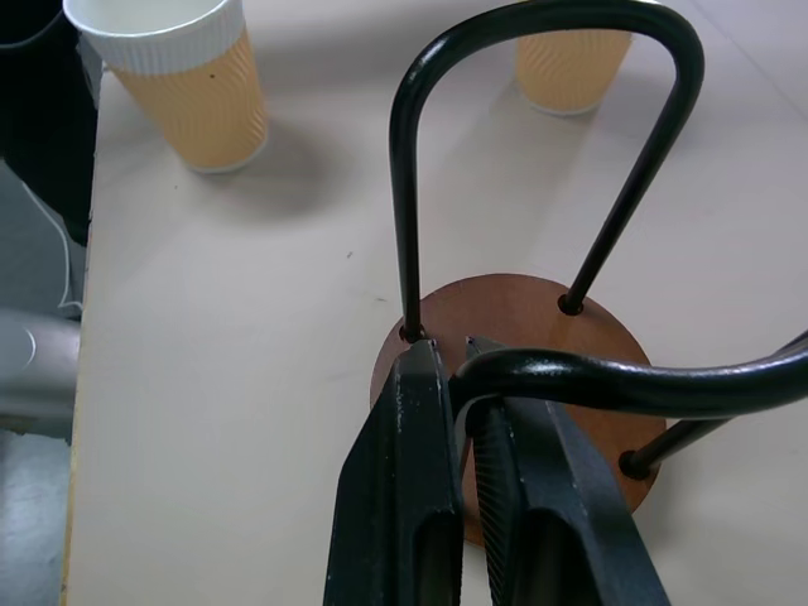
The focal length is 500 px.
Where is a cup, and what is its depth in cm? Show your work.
Pixel: (564, 68)
Endpoints: (516, 73), (615, 73)
Span in the image = 615 - 516 = 99 px
Actual span ≈ 5.2 cm
Distance = focal length · actual span / span in the image = 500 · 5.2 / 99 = 26.3 cm
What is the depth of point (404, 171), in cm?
10.2
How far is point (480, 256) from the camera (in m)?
0.240
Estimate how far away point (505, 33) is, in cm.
8.5
